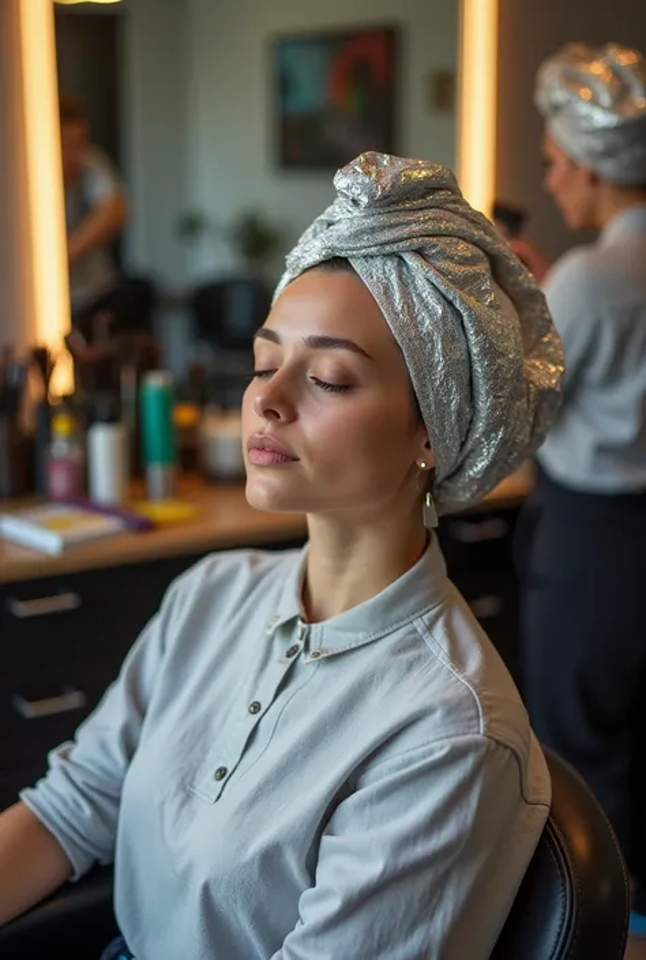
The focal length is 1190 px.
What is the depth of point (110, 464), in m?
1.990
